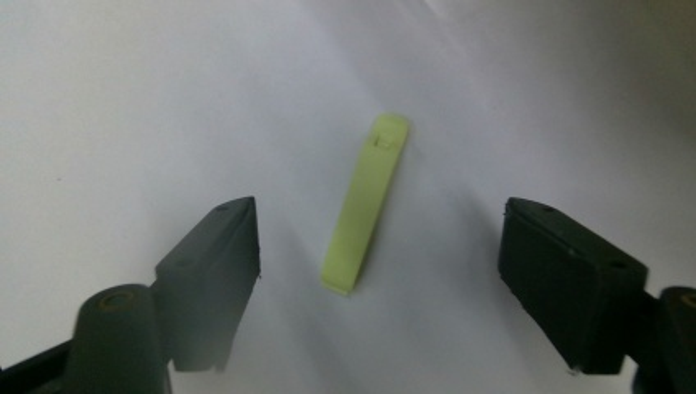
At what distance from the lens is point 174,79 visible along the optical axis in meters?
0.15

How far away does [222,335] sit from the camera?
7.6cm

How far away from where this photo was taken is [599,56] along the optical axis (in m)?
0.12

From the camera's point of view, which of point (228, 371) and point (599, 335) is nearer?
point (599, 335)

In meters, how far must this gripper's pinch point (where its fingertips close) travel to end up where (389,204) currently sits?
0.02

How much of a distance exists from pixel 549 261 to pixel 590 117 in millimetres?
69

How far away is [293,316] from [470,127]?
0.326ft

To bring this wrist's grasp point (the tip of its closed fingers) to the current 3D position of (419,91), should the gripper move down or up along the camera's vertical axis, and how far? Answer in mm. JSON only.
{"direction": "up", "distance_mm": 45}

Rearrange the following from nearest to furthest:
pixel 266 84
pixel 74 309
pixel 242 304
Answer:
1. pixel 242 304
2. pixel 266 84
3. pixel 74 309

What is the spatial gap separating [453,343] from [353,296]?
4.0 cm

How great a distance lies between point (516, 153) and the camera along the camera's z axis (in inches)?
4.85

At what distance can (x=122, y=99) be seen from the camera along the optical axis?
0.517ft

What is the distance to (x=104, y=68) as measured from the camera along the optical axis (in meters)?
0.16

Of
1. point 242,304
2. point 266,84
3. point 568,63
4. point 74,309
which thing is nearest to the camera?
point 242,304

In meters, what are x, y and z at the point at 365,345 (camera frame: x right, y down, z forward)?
(0.007, 0.058, 0.137)

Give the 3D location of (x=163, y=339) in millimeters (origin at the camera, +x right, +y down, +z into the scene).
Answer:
(-31, 24, 60)

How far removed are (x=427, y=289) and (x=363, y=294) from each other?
0.080ft

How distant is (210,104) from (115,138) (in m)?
0.05

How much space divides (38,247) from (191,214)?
8.6cm

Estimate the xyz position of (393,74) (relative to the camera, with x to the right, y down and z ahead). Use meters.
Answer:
(0.017, -0.045, 0.132)

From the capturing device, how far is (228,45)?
146 millimetres

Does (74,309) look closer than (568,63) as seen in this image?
No

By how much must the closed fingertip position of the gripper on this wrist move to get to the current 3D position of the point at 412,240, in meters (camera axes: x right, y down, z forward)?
(0.015, 0.010, 0.020)

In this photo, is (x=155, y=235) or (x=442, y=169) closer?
(x=442, y=169)

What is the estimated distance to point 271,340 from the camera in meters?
0.15

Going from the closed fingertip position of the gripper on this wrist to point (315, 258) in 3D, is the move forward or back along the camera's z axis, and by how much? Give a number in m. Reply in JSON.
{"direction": "forward", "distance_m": 0.028}

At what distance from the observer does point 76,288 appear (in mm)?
166
